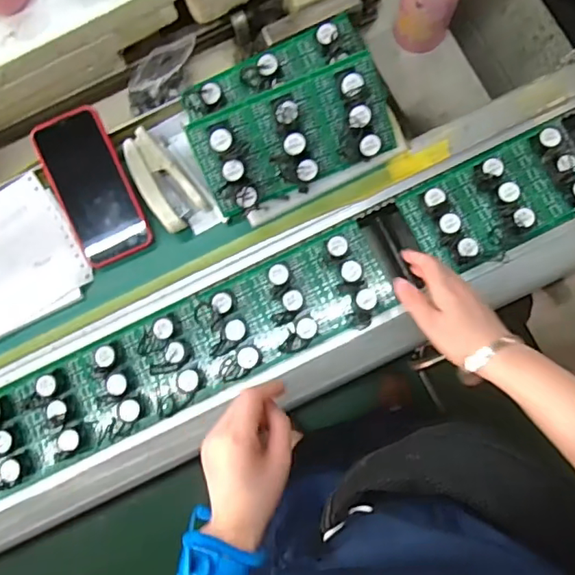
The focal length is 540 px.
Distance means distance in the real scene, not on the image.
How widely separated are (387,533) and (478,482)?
89mm

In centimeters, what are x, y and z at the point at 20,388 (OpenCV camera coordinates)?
(-29.0, 10.8, 58.7)

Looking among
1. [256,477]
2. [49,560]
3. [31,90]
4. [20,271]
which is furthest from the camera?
[49,560]

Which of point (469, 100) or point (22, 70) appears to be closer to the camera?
point (22, 70)

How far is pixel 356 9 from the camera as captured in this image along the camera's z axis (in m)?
0.69

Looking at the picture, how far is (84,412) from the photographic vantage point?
22.82 inches

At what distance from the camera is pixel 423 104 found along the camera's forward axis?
0.70m

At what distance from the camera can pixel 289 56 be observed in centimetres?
57.7

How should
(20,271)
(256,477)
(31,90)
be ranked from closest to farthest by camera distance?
(256,477) → (20,271) → (31,90)

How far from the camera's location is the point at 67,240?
585mm

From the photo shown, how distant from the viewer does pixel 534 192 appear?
1.942 feet

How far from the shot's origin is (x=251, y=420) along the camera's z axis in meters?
0.42

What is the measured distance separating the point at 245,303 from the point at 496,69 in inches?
22.00

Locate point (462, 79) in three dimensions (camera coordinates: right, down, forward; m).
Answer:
(0.230, -0.275, 0.707)

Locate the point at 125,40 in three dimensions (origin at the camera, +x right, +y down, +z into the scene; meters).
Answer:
(-0.199, -0.303, 0.643)

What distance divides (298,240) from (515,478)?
0.31 meters

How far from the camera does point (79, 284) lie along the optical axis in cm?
58.2

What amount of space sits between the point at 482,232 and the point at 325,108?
0.705 feet

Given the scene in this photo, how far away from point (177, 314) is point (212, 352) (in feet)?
0.19

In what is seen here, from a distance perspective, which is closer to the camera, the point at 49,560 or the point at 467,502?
the point at 467,502

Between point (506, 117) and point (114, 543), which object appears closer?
point (506, 117)

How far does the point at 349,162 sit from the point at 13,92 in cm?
42.7

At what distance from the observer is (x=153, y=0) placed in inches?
24.25
